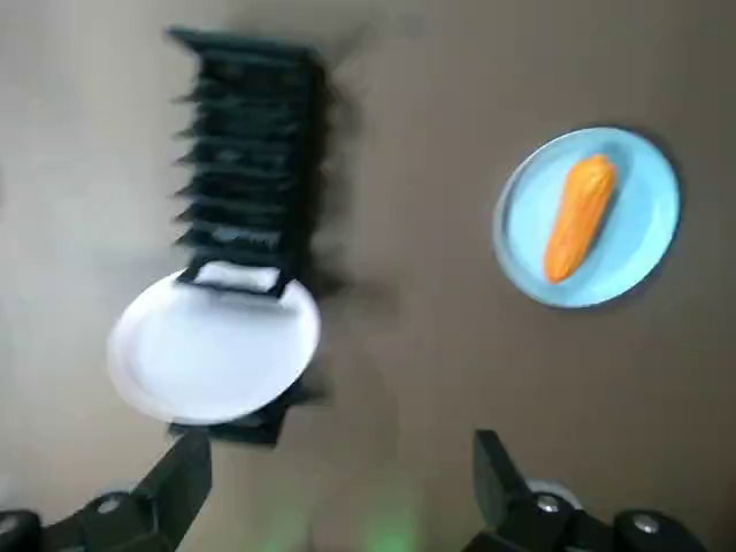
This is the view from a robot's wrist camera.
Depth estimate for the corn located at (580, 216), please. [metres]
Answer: Somewhere near 0.443 m.
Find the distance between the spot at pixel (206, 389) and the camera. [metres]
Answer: 0.394 m or so.
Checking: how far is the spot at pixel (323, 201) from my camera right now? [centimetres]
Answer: Close to 47.8 cm.
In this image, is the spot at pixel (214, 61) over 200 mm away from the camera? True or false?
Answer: True
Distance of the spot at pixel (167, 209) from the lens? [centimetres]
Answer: It's roughly 48.6 cm from the lens.
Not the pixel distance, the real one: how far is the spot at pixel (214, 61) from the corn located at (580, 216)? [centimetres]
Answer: About 38.4 cm apart.
